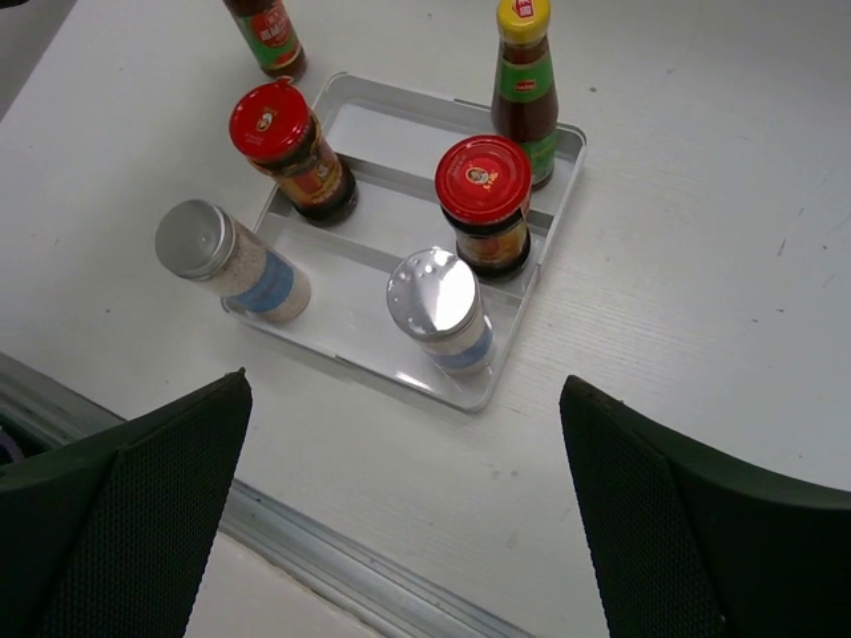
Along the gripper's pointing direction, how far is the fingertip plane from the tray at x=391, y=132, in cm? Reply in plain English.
Ignoring sideways offset, the tray at x=391, y=132 is ahead of the fingertips along the tool axis by 41.3cm.
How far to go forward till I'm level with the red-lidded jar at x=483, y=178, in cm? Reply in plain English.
In the pointing direction, the distance still to close between the jaws and the red-lidded jar at x=483, y=178 is 22.0cm.
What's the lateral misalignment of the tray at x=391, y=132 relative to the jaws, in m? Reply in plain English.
For the fingers to line up with the tray at x=391, y=132, the hand should shift 0.032m to the left.
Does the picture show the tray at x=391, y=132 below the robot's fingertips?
No.
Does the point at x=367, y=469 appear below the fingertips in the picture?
Yes.
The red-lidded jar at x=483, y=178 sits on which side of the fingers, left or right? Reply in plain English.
To reach the red-lidded jar at x=483, y=178, the hand has to go right.
